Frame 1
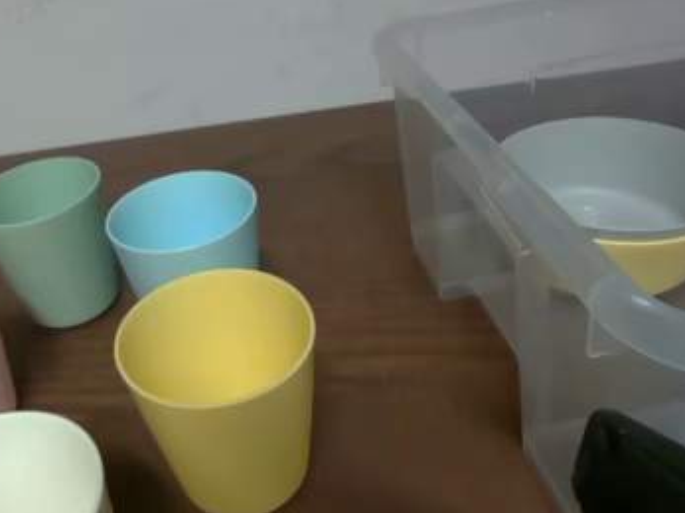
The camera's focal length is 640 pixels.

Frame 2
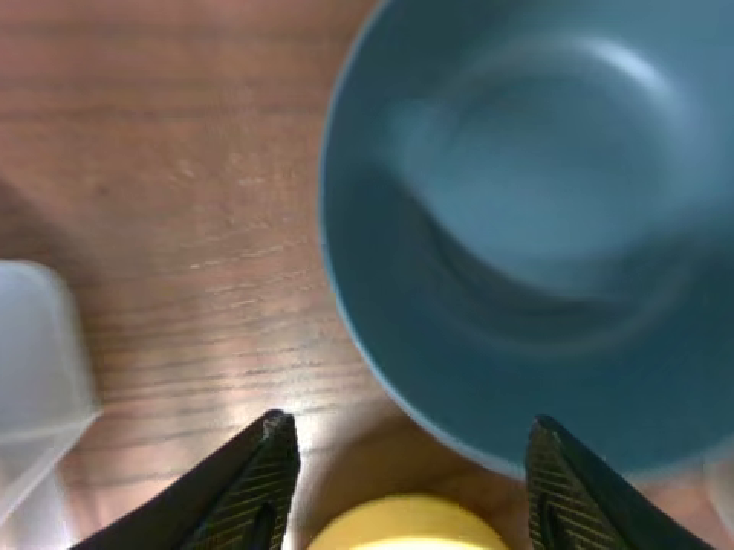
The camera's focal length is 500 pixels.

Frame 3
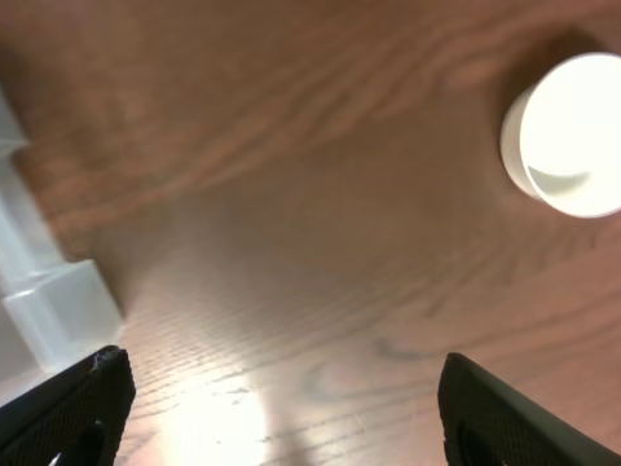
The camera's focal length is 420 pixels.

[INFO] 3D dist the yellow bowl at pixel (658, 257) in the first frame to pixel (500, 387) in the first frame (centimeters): 9
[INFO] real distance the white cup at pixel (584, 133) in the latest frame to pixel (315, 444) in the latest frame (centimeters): 36
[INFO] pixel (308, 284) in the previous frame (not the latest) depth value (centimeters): 20
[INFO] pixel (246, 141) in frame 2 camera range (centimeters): 19
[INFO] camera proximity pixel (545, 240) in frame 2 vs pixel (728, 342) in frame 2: pixel (728, 342) in frame 2
